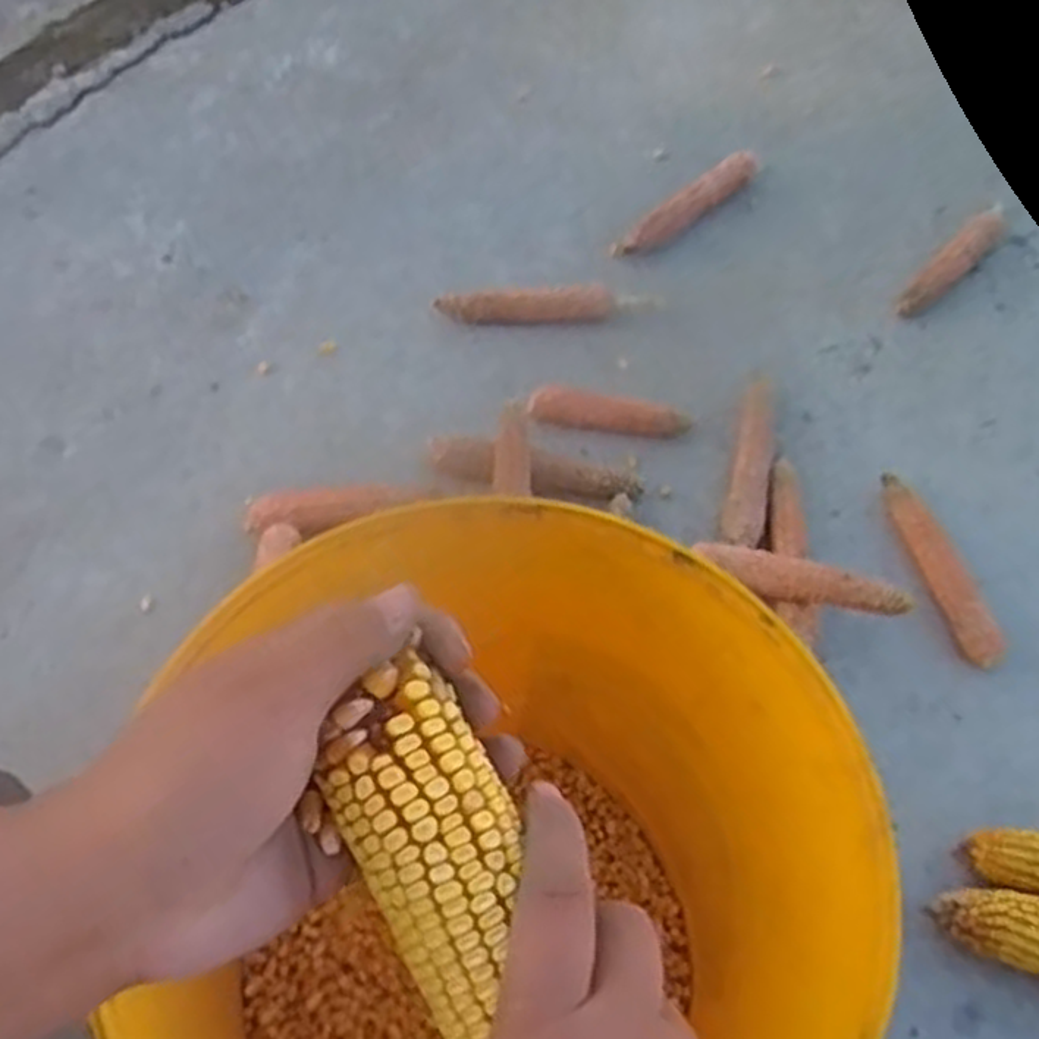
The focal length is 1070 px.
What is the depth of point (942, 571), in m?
0.85
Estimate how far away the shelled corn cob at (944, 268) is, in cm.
104.4
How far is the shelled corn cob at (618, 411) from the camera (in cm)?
91.2
